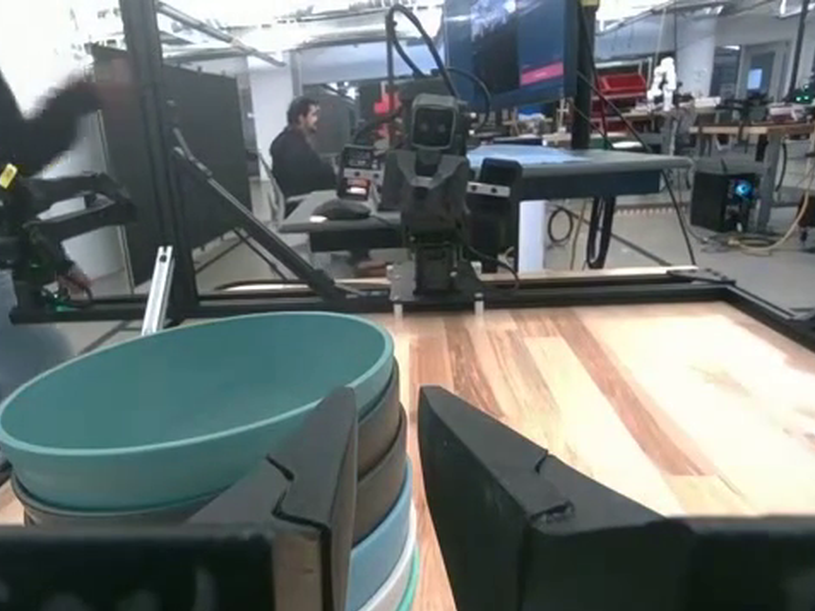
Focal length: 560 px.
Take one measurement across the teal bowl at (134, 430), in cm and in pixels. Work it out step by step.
Real size ≈ 12.5 cm
Opposite edges: (11, 462), (392, 356)
Apparent size = √((392 - 11)² + (462 - 356)²) = 395 px
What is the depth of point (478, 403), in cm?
50.7
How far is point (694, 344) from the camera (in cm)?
58.9
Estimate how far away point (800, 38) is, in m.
4.420
